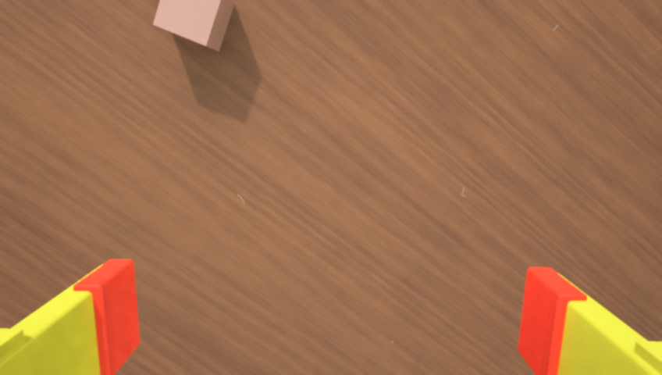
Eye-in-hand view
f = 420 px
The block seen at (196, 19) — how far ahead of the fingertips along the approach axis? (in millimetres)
Approximately 114 millimetres
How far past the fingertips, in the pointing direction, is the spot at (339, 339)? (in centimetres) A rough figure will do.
Approximately 14 centimetres
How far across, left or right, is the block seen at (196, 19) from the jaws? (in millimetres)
Left by 66 millimetres
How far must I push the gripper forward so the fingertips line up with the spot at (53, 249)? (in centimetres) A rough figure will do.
Approximately 14 centimetres
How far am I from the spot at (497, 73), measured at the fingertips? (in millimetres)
Approximately 188 millimetres
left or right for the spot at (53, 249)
Left
